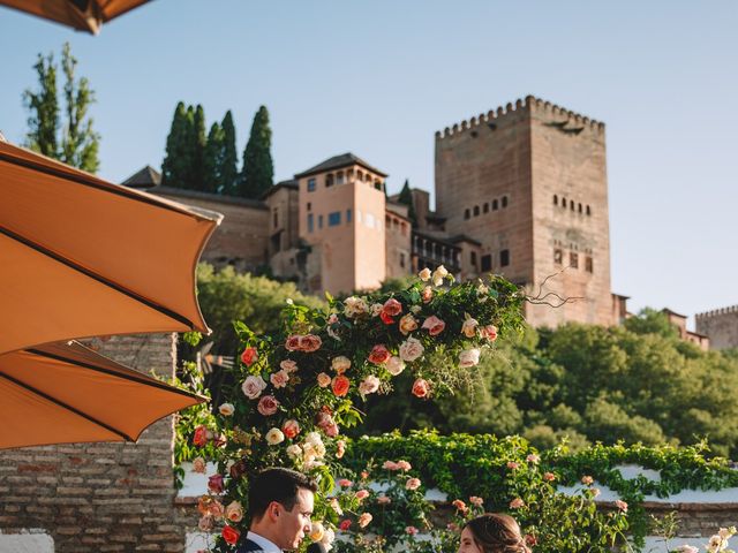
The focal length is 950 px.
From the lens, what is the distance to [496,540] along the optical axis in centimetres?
289

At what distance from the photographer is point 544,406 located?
34.7m

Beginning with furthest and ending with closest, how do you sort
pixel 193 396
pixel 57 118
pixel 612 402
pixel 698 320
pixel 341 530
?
pixel 698 320, pixel 612 402, pixel 57 118, pixel 341 530, pixel 193 396

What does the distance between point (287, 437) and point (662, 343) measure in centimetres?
3690

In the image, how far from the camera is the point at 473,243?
176 feet

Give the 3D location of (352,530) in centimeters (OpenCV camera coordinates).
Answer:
(-11, 169, 633)

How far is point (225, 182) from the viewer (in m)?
48.4

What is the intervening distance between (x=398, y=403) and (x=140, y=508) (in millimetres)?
24719

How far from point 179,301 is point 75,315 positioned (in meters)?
0.36

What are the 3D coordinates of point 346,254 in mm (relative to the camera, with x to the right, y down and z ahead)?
(-1050, -1050, 44438)

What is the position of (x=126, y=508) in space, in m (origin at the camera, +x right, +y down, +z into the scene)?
(-1.52, 1.45, 5.96)

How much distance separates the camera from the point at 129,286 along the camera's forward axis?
2.91 meters

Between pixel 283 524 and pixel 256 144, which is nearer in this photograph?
pixel 283 524

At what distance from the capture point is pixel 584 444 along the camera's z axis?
1180 inches

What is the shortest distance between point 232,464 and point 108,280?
217 centimetres

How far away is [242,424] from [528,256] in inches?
1883

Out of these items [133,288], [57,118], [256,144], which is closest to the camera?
[133,288]

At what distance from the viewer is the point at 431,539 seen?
6242 millimetres

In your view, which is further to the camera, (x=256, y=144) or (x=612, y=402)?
(x=256, y=144)

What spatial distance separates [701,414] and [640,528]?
29.7m

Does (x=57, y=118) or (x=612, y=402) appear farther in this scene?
(x=612, y=402)

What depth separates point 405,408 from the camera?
100ft

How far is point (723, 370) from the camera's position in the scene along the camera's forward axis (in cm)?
4209
